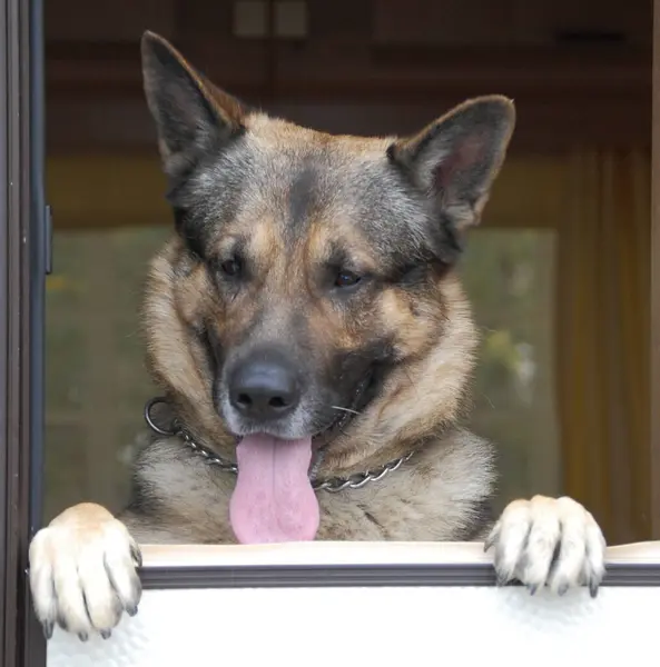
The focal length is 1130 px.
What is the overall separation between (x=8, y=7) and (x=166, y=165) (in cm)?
91

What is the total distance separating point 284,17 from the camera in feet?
16.8

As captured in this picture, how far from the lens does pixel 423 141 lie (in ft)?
8.90

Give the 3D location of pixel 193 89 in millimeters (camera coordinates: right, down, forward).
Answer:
(-317, -565, 2615)

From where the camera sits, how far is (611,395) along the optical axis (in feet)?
19.8

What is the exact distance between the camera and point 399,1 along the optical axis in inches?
193

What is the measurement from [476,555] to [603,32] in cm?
375

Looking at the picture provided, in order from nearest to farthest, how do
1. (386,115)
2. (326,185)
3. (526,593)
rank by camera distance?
1. (526,593)
2. (326,185)
3. (386,115)

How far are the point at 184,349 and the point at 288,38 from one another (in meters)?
2.86

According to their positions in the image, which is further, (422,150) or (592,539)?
(422,150)

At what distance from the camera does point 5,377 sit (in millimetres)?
1859

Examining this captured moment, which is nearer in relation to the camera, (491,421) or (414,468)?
(414,468)

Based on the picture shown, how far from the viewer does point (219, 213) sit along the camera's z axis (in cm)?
269

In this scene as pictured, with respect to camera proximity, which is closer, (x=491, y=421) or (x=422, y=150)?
(x=422, y=150)

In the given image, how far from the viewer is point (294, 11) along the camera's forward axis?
5086mm

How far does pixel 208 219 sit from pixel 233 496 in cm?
69

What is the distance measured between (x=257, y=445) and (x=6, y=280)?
0.78 m

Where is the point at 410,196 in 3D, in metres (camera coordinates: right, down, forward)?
(0.20, -0.34, 2.77)

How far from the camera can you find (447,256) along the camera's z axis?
2.79 m

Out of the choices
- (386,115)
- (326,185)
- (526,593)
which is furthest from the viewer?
(386,115)

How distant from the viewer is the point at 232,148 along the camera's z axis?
2.82 meters

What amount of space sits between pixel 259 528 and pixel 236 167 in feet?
3.05

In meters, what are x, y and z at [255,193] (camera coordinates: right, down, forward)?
(-0.18, -0.33, 2.70)
